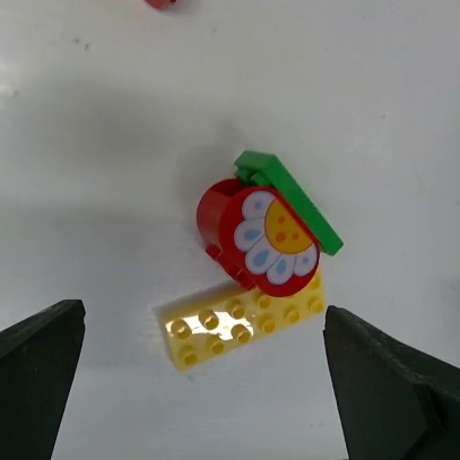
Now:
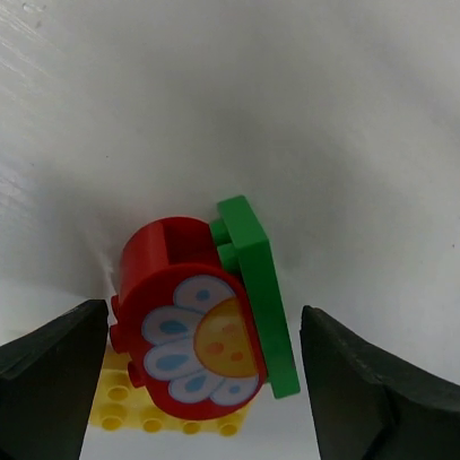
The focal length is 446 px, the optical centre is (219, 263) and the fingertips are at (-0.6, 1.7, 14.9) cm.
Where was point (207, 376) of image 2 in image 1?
[285, 258]
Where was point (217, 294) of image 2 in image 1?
[265, 201]
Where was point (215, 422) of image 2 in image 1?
[305, 294]
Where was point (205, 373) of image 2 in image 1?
[283, 257]
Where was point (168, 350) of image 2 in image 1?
[256, 251]
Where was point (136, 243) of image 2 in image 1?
[203, 207]
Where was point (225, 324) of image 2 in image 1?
[278, 218]
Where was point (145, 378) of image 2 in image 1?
[251, 277]
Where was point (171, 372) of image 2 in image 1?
[264, 265]
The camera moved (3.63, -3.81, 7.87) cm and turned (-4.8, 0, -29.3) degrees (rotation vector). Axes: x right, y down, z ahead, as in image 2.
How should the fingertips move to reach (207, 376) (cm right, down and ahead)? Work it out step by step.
Same point in image 1: (285, 258)
Lens distortion: small
With the camera's turn undone = (285, 258) rotated by (4.8, 0, 29.3) degrees = (288, 255)
Shift in y = 255 - 376 = -121 px
Pixels from centre = 255 - 263 = -8 px
Depth = (focal length * move down - pixels from centre * move ahead) / shift = (446 * (-3.81) - (-8) * 7.87) / (-121) = (-1699.26 - (-62.96)) / (-121) = -1636.3 / (-121) = 13.5 cm
Right of the camera = (x - centre x) * depth / focal length = (207 - 219) * 13.5 / 446 = -0.4 cm
Down from the camera = (y - centre y) * depth / focal length = (376 - 263) * 13.5 / 446 = 3.4 cm
Offset = (right, down, depth) - fingertips = (-0.4, 3.4, 13.5) - (-0.6, 1.7, 14.9) = (0.2, 1.7, -1.4) cm
If I closed now, would that point be between the fingertips? yes
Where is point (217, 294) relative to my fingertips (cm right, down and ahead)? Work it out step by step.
Same point in image 1: (265, 201)
Lens distortion: small
With the camera's turn undone = (265, 201) rotated by (4.8, 0, 29.3) degrees = (300, 195)
Shift in y = 195 - 294 = -99 px
Pixels from centre = 195 - 263 = -68 px
Depth = (focal length * move down - pixels from centre * move ahead) / shift = (446 * (-3.81) - (-68) * 7.87) / (-99) = (-1699.26 - (-535.16)) / (-99) = -1164.1 / (-99) = 11.8 cm
Right of the camera = (x - centre x) * depth / focal length = (217 - 219) * 11.8 / 446 = -0.1 cm
Down from the camera = (y - centre y) * depth / focal length = (294 - 263) * 11.8 / 446 = 0.8 cm
Offset = (right, down, depth) - fingertips = (-0.1, 0.8, 11.8) - (-0.6, 1.7, 14.9) = (0.5, -0.9, -3.1) cm
If I closed now, would that point be between the fingertips? no
